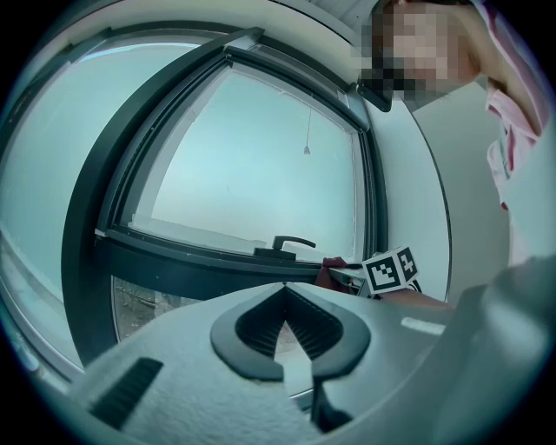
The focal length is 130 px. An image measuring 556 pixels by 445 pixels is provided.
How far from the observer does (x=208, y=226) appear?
303mm

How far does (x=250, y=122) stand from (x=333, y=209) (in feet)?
1.452

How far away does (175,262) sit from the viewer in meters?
0.206

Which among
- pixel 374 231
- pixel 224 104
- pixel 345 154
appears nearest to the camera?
pixel 224 104

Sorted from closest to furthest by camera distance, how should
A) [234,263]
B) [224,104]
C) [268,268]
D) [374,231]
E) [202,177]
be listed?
[234,263], [268,268], [202,177], [224,104], [374,231]

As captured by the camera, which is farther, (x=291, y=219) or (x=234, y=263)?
(x=291, y=219)

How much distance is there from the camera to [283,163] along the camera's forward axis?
421 millimetres

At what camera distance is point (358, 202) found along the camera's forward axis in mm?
560

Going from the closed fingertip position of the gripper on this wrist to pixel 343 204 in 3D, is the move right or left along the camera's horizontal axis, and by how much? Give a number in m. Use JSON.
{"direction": "right", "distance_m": 0.258}

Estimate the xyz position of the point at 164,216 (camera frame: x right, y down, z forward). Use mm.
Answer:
(-285, -10, 259)

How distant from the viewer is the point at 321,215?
464 millimetres

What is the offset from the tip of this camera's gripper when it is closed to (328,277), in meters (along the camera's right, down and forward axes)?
(0.115, 0.094, 0.205)

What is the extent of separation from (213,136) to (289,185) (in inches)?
11.18

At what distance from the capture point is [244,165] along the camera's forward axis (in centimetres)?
36.2

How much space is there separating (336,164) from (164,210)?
2.135 feet

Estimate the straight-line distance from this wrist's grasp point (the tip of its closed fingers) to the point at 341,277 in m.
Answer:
0.228

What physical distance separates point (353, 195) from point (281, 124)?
0.440m

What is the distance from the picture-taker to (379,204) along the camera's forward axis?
0.503 metres

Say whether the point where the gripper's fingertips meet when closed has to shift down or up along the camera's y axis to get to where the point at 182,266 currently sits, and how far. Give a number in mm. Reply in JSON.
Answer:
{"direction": "down", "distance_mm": 34}

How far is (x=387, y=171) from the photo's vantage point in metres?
0.527

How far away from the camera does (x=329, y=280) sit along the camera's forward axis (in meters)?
0.312

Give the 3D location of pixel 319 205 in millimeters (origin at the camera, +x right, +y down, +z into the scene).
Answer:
(138, -56, 465)

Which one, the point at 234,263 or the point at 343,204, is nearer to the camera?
the point at 234,263

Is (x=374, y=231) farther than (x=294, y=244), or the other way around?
(x=374, y=231)

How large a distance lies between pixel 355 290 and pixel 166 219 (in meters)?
0.471

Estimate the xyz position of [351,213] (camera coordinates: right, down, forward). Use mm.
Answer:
(313, -34, 546)

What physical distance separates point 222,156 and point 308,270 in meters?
0.398
